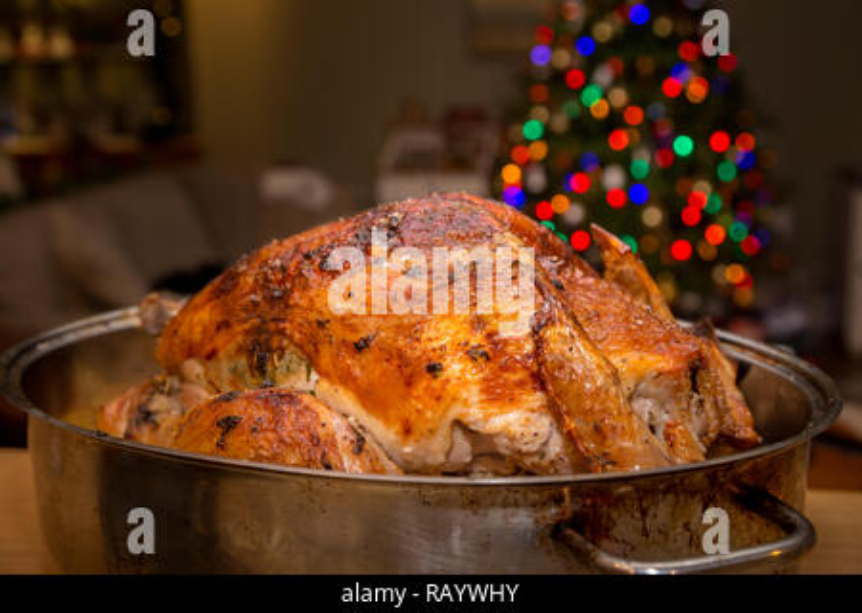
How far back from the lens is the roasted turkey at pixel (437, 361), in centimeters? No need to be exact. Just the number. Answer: 77
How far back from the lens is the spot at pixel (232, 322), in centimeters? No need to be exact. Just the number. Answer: 85
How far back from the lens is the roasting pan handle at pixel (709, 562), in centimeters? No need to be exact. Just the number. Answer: 65
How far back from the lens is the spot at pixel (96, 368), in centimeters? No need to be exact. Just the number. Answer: 93
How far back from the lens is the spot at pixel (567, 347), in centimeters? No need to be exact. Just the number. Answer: 75
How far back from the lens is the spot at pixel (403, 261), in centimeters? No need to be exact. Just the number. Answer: 80
